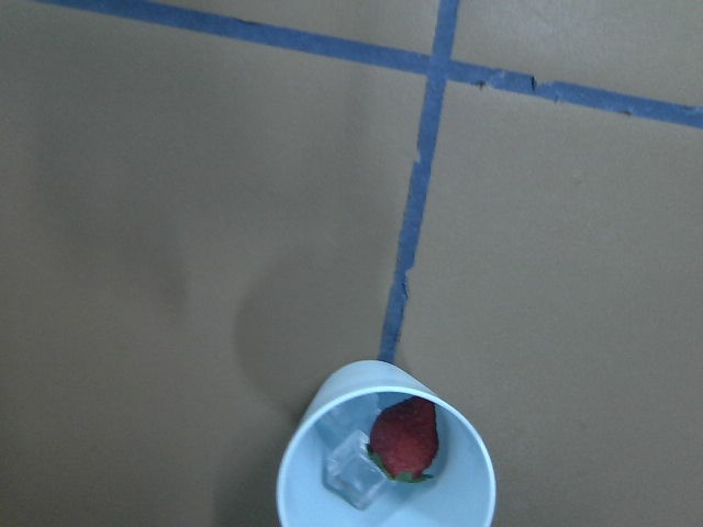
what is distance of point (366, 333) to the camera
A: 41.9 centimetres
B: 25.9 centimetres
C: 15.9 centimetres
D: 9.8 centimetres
B
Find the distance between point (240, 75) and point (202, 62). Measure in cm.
1.9 centimetres
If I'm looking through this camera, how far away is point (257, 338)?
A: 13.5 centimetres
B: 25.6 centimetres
B
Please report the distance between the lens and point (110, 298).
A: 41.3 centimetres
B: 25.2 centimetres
B
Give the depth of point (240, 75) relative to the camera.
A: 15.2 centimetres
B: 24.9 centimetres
B
